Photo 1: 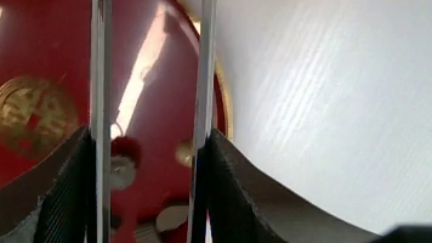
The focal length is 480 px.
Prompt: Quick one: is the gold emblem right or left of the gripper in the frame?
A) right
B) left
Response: B) left

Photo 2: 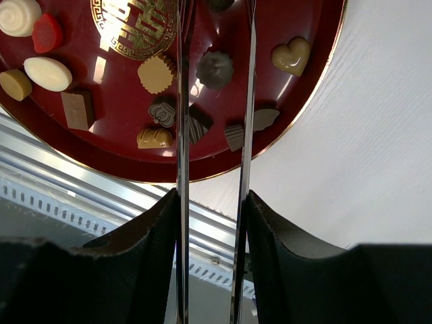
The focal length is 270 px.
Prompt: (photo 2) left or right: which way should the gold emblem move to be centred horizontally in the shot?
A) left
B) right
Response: B) right

